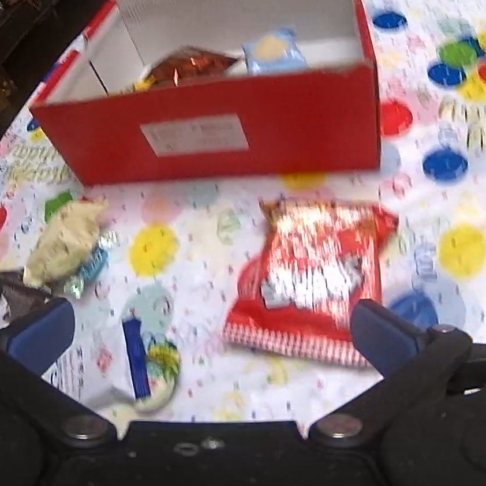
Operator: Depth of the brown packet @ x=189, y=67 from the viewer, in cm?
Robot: 41.1
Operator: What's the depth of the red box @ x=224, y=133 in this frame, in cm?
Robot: 32.0
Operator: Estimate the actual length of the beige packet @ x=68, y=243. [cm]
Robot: 7.9
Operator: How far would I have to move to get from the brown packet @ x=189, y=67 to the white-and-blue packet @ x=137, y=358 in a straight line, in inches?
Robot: 10.9
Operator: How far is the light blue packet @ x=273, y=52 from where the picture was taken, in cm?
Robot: 38.3
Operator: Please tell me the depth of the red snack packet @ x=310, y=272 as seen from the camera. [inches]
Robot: 10.2
